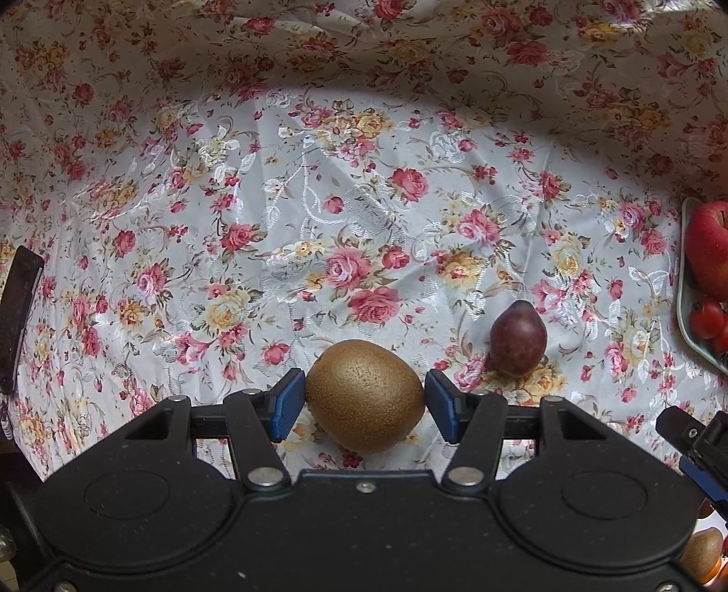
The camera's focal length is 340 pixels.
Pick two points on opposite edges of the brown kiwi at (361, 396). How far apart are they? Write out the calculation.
Physical size ≈ 4.5 cm
Endpoints: (329, 434), (398, 356)
Apparent size = √((398 − 329)² + (434 − 356)²) = 104 px
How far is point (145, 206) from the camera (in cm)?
23.0
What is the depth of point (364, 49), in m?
0.214
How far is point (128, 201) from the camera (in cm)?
23.7
